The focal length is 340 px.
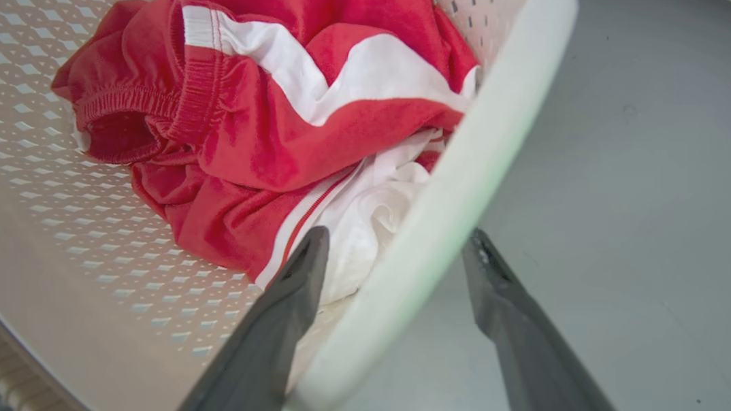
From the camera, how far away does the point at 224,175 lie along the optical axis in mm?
191

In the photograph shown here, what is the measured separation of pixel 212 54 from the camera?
0.188 m

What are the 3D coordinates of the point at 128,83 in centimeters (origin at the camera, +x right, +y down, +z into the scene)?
(-14.4, -7.4, 21.1)

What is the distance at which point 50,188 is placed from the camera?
212 mm

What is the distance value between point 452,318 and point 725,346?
174mm

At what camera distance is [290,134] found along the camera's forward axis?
18.3 cm

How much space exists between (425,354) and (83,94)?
0.933 ft

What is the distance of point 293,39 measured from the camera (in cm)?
19.2

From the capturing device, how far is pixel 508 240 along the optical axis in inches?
8.85

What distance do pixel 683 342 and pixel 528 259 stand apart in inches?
4.30

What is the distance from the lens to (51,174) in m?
0.219

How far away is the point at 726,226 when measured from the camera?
0.189 meters

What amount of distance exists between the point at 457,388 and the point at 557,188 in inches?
6.05

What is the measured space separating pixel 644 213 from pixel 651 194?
0.045 ft

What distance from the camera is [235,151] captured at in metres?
0.188

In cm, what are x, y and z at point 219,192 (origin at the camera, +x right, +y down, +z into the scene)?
(-8.5, -0.7, 19.8)

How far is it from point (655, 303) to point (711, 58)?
16.8cm

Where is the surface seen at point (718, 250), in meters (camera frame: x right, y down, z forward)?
(0.226, 0.029, 0.189)
